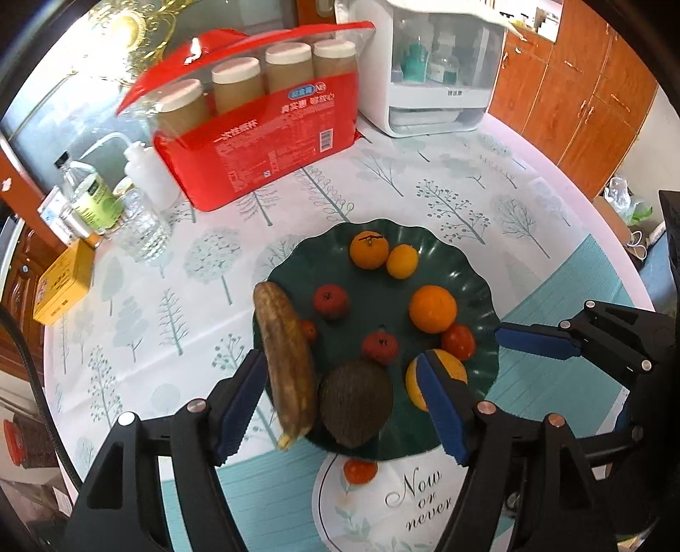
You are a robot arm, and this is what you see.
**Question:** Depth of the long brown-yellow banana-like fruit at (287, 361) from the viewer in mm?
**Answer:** 186 mm

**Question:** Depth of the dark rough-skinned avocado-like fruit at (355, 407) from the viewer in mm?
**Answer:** 174 mm

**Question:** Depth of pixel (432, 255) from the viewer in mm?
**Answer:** 273 mm

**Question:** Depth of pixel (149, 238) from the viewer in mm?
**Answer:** 299 mm

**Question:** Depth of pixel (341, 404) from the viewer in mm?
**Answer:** 176 mm

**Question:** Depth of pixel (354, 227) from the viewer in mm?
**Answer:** 286 mm

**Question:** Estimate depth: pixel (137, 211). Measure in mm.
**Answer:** 272 mm

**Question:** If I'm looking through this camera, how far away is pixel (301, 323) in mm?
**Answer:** 236 mm

